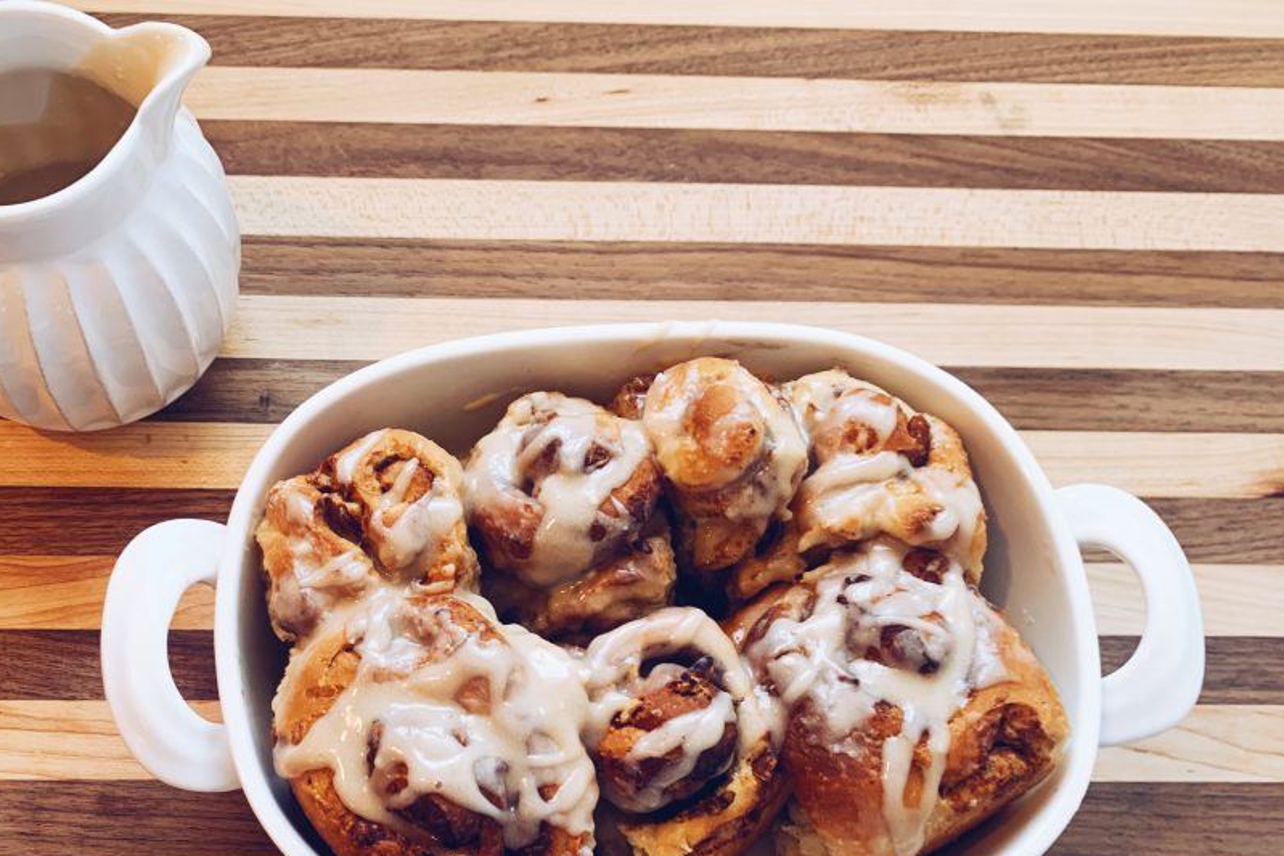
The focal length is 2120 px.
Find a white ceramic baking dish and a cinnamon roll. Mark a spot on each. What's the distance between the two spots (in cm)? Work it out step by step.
White ceramic baking dish: pixel (595, 371), depth: about 66.4 cm
Cinnamon roll: pixel (894, 710), depth: about 61.0 cm
Offset in the image plane: about 13.1 cm
Depth offset = 66.4 - 61.0 = 5.4 cm
Total distance = sqrt(offset in the image plane^2 + depth offset^2) = sqrt(13.1^2 + 5.4^2) = 14.2 cm
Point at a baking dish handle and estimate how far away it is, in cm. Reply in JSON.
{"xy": [148, 654], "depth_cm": 60.6}
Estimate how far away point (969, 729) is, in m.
0.611
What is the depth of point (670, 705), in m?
0.605
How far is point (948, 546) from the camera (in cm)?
63.0
